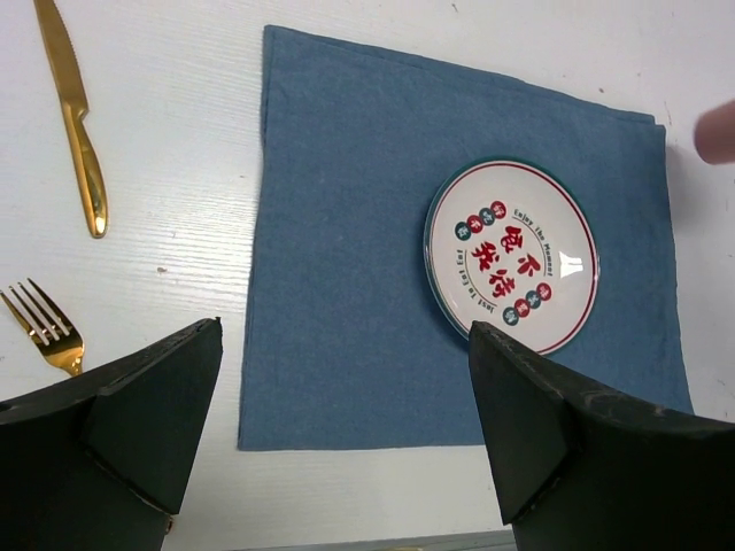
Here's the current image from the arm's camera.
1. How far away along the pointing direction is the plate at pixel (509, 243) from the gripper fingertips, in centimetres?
approx. 23.2 centimetres
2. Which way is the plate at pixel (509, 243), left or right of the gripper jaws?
right
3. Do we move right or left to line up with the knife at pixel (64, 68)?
left
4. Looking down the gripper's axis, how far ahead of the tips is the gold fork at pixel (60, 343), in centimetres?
approx. 8.4 centimetres
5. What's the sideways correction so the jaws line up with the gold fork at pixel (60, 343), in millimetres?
left 209 millimetres
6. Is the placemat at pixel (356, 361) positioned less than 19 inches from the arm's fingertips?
yep
